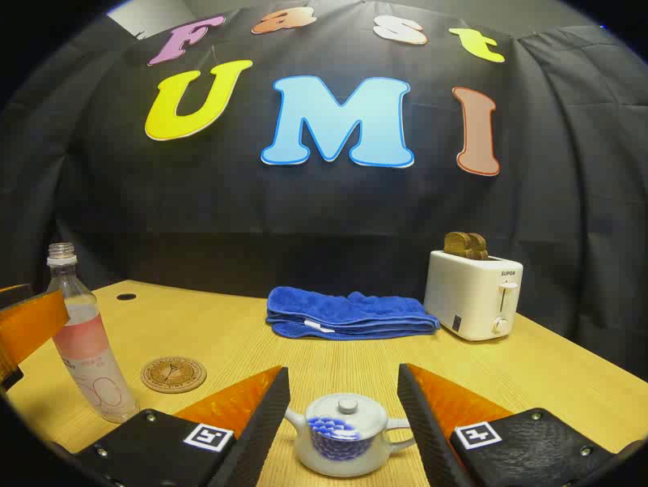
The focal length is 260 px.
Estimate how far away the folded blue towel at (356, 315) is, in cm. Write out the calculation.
Actual size ≈ 33.2 cm
Edges: (266, 311), (437, 320)
Size in pixels = √((437 - 266)² + (320 - 311)²) = 171 px
Depth = focal length · actual size / size in pixels = 260 · 33.2 / 171 = 50.5 cm
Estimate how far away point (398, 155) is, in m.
0.583
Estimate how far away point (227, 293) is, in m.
0.637
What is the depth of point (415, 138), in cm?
58.9
